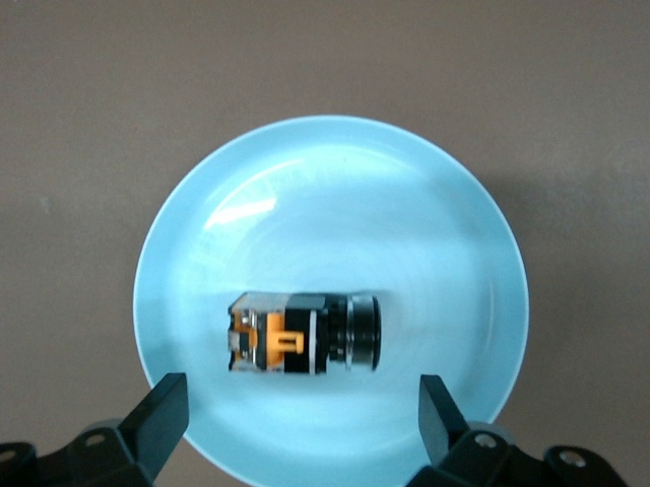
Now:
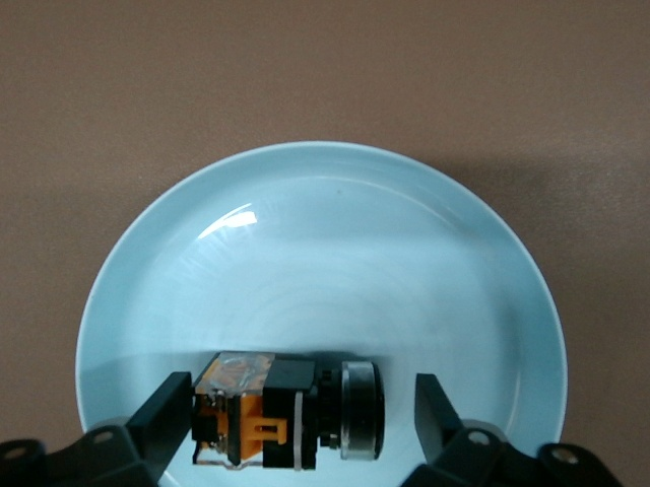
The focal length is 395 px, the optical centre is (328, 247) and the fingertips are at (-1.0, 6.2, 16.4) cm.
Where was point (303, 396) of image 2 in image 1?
[316, 315]
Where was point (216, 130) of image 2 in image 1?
[245, 110]
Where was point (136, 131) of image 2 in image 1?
[180, 110]
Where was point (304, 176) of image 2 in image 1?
[317, 147]
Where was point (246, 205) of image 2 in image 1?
[270, 170]
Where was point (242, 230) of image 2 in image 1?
[265, 193]
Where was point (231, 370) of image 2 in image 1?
[257, 301]
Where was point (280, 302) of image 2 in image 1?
[297, 251]
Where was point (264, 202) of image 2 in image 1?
[284, 169]
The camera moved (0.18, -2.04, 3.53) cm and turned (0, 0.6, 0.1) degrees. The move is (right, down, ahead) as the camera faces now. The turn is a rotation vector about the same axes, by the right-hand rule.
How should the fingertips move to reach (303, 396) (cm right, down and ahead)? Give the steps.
Match in image 1: (316, 315)
Lens distortion: small
Without the rotation = (316, 315) rotated by (0, -0.6, -0.1) degrees = (312, 315)
Shift in y = 315 - 396 = -81 px
Pixels from centre = 315 - 247 = 68 px
Depth = (focal length * move down - pixels from centre * move ahead) / shift = (395 * (-2.04) - 68 * 3.53) / (-81) = (-805.8 - 240.04) / (-81) = -1045.84 / (-81) = 12.9 cm
Right of the camera = (x - centre x) * depth / focal length = (303 - 328) * 12.9 / 395 = -0.8 cm
Down from the camera = (y - centre y) * depth / focal length = (396 - 247) * 12.9 / 395 = 4.9 cm
Offset = (right, down, depth) - fingertips = (-0.8, 4.9, 12.9) - (-1.0, 6.2, 16.4) = (0.2, -1.3, -3.5) cm
If I closed now, would that point be between the fingertips? maybe
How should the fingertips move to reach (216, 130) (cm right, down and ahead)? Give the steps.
Match in image 1: (245, 110)
Lens distortion: small
Without the rotation = (245, 110) rotated by (0, -0.6, -0.1) degrees = (240, 110)
Shift in x = 240 - 216 = 24 px
Pixels from centre = 240 - 328 = -88 px
Depth = (focal length * move right - pixels from centre * move ahead) / shift = (395 * 0.18 - (-88) * 3.53) / 24 = (71.1 - (-310.64)) / 24 = 381.74 / 24 = 15.9 cm
Right of the camera = (x - centre x) * depth / focal length = (216 - 328) * 15.9 / 395 = -4.5 cm
Down from the camera = (y - centre y) * depth / focal length = (130 - 247) * 15.9 / 395 = -4.7 cm
Offset = (right, down, depth) - fingertips = (-4.5, -4.7, 15.9) - (-1.0, 6.2, 16.4) = (-3.5, -10.9, -0.5) cm
If I closed now, would that point be between the fingertips? no
